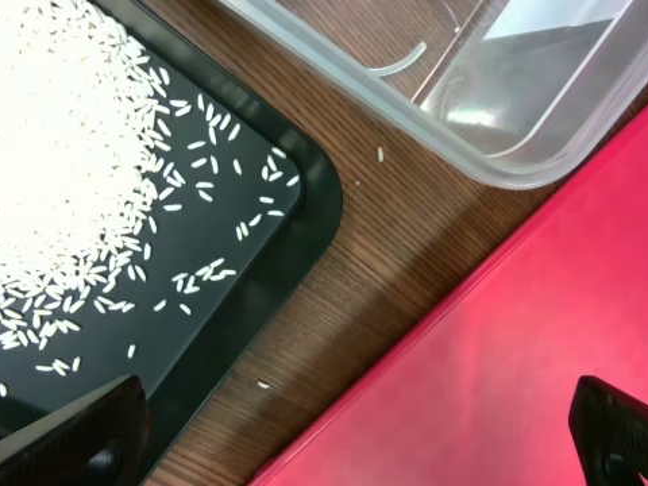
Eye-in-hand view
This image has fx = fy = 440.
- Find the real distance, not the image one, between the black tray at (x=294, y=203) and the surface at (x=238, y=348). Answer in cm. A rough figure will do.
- 7 centimetres.
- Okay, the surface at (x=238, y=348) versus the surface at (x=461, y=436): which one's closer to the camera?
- The surface at (x=238, y=348).
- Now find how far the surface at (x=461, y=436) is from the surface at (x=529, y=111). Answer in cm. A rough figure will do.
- 17 centimetres.
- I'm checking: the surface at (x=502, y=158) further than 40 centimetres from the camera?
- No.
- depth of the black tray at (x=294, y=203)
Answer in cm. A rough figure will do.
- 18 centimetres.
